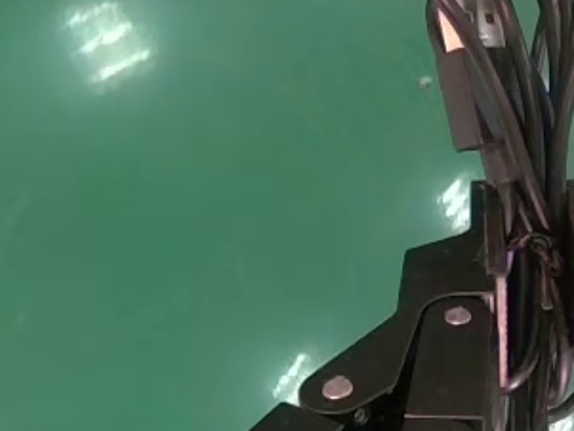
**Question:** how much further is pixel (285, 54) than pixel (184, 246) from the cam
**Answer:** 0.100 meters

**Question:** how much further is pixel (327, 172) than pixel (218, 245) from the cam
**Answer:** 0.095 meters

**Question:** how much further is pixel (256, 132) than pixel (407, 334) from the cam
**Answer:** 0.547 meters

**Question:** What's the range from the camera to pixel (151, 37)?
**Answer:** 0.601 meters

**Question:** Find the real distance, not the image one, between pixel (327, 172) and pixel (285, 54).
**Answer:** 0.103 meters

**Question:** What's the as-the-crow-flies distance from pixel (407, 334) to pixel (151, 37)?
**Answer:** 0.518 meters

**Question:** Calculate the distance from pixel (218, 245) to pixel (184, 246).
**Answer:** 0.031 meters

